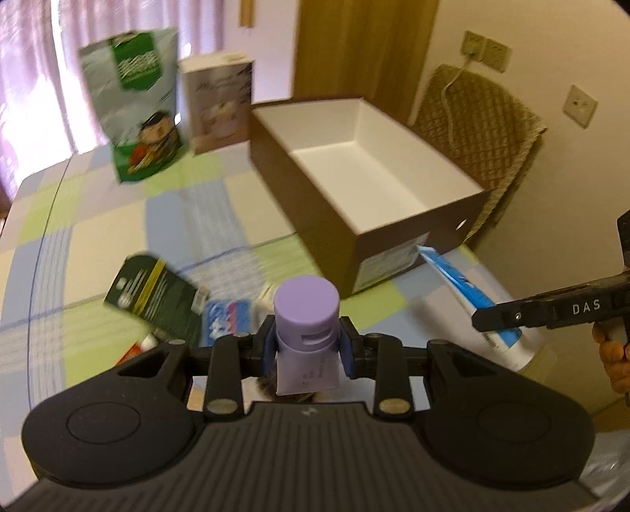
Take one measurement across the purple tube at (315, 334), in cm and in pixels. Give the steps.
Physical size ≈ 2.8 cm
Endpoints: (276, 336), (338, 334)
Apparent size = √((338 − 276)² + (336 − 334)²) = 62 px
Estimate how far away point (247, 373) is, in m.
0.099
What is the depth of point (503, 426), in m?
0.044
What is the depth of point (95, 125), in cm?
107.9
